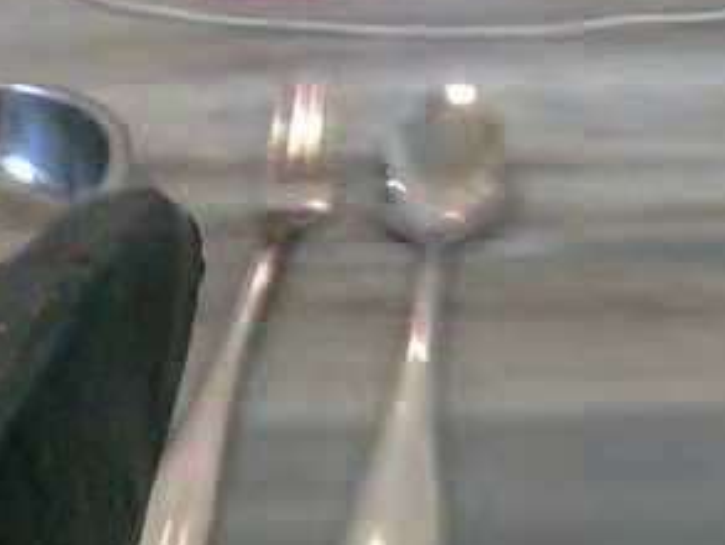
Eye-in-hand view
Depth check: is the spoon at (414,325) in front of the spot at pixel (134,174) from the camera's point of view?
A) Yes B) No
A) Yes
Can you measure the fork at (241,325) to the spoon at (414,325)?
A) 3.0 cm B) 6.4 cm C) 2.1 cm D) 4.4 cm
D) 4.4 cm
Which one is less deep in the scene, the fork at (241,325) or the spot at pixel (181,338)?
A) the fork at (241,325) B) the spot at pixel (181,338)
B) the spot at pixel (181,338)
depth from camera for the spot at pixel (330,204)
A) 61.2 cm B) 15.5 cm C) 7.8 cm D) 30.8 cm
D) 30.8 cm
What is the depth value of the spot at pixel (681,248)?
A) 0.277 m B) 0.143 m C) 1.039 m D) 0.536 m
A) 0.277 m
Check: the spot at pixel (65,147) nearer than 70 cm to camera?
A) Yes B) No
A) Yes
